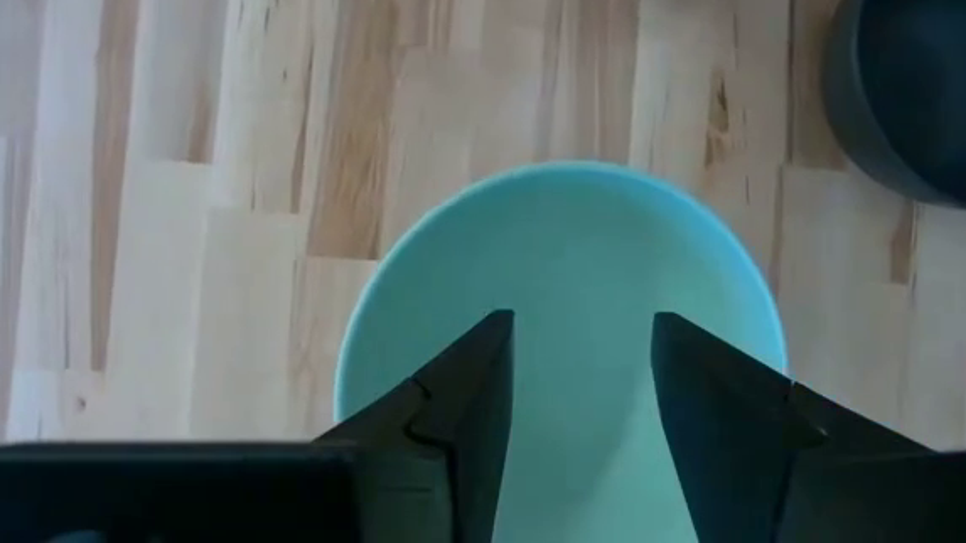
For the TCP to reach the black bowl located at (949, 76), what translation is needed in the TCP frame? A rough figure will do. 23 centimetres to the right, 4 centimetres up, 23 centimetres forward
